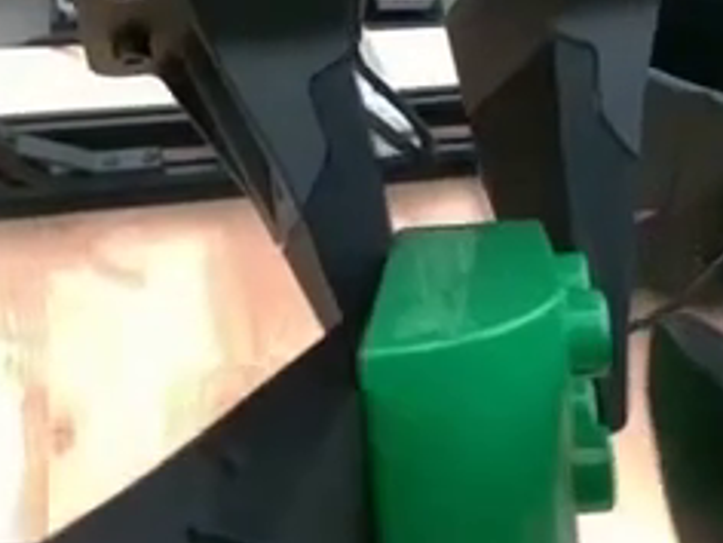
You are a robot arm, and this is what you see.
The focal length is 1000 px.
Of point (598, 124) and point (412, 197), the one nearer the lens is point (598, 124).
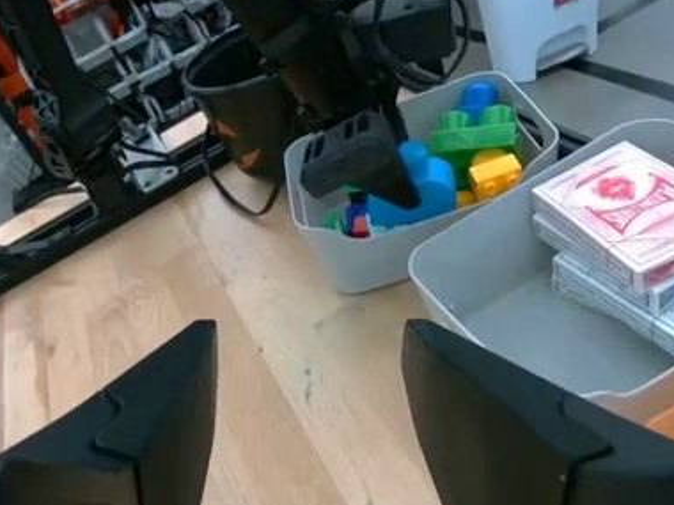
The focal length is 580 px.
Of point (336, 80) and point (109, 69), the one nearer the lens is point (336, 80).
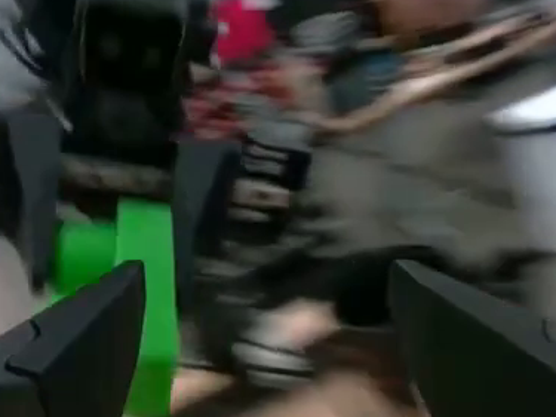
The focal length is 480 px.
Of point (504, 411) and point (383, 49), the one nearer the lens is point (504, 411).
